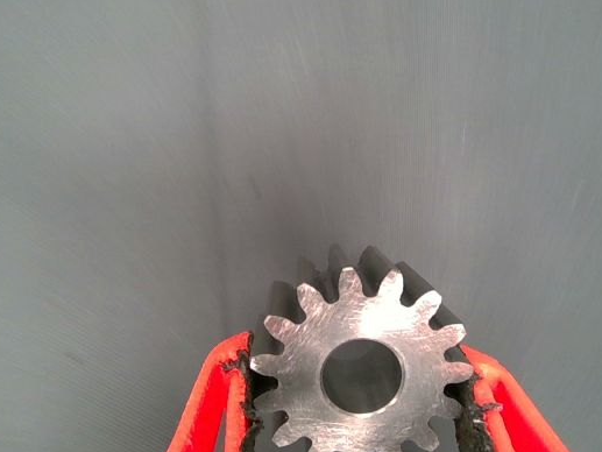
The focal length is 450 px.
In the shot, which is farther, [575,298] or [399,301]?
[575,298]

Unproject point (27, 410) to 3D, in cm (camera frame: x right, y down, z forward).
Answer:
(-8.3, 5.6, 13.5)

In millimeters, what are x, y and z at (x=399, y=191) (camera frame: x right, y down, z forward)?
(31, -11, 140)

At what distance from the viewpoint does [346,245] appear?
0.460 ft

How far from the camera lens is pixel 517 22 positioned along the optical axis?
138 mm

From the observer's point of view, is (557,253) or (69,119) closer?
(69,119)

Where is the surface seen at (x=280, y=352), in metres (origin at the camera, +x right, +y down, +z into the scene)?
(-0.004, 0.023, 0.081)

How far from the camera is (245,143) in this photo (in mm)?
133

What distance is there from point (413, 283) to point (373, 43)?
3.16 inches

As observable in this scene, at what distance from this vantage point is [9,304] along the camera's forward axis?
0.131 meters

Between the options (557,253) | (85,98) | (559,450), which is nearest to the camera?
(559,450)

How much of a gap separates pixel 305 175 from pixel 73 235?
6.9 centimetres

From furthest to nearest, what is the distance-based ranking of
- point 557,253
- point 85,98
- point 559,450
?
1. point 557,253
2. point 85,98
3. point 559,450

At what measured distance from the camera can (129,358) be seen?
13.6 cm

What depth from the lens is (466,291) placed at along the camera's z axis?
146 mm

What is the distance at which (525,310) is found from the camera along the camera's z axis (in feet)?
0.491

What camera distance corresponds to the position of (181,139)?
0.429 feet

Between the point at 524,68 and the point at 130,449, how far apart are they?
0.171 meters

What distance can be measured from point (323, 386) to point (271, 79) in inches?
3.47

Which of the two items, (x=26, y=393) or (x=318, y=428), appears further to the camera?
(x=26, y=393)

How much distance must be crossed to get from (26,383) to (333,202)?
0.107 m

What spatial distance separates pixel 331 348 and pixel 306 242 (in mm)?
61

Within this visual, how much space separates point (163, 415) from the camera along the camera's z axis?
14.0 cm
